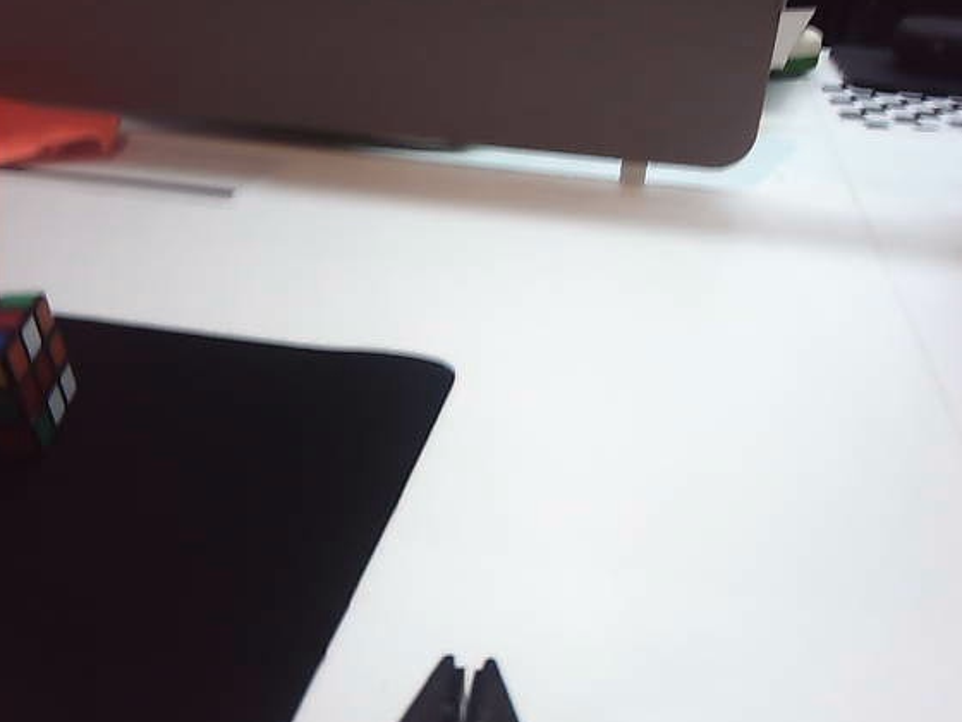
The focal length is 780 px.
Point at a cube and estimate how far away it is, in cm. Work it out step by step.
Position in the image: (24, 370)
Opposite edges: (30, 294), (30, 451)
Apparent span = 451 - 294 = 157 px
Actual span ≈ 7.2 cm
Depth = focal length * actual span / apparent span = 780 * 7.2 / 157 = 35.8 cm
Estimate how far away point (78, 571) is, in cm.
30.3
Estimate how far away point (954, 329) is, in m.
0.51
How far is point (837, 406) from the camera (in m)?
0.43
